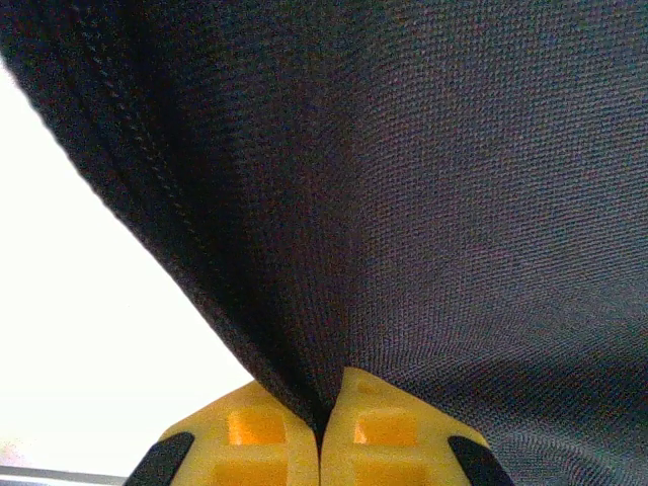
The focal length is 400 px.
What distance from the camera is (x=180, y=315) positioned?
0.596ft

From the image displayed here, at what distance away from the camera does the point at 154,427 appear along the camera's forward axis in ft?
0.649

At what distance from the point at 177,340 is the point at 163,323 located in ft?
0.036

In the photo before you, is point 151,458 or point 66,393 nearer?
point 151,458

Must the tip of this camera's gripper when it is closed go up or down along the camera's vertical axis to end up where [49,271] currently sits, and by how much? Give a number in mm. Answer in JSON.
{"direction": "up", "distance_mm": 24}

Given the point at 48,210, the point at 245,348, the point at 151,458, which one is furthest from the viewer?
the point at 48,210

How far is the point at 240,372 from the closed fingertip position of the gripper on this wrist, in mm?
116

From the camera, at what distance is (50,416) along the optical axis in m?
0.183

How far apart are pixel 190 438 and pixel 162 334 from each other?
0.430ft

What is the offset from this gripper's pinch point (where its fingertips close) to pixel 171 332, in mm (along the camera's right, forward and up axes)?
(-68, 90, -6)

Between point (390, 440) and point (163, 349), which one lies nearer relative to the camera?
point (390, 440)

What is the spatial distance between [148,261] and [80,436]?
97 mm

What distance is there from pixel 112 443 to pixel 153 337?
0.207 feet

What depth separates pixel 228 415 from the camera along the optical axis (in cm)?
7.0

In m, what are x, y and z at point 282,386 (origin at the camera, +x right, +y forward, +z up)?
(-0.007, 0.079, -0.028)

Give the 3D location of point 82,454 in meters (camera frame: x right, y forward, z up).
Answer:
(-0.115, 0.193, -0.102)

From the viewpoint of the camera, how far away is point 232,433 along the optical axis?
6.8cm

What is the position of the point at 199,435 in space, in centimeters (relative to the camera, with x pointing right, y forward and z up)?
(-1.9, 6.3, -3.0)

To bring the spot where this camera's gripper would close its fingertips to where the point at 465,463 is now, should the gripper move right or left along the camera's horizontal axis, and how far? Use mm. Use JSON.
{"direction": "right", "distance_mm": 20}

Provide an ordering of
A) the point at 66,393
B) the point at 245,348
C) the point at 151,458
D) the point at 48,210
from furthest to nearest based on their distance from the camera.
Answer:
1. the point at 66,393
2. the point at 48,210
3. the point at 245,348
4. the point at 151,458

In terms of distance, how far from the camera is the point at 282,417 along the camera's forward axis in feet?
0.234

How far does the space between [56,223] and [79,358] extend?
2.48 inches

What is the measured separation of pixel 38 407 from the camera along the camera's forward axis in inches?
7.08

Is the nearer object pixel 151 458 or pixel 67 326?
pixel 151 458

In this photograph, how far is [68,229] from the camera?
0.158m

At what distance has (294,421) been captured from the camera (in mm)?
70
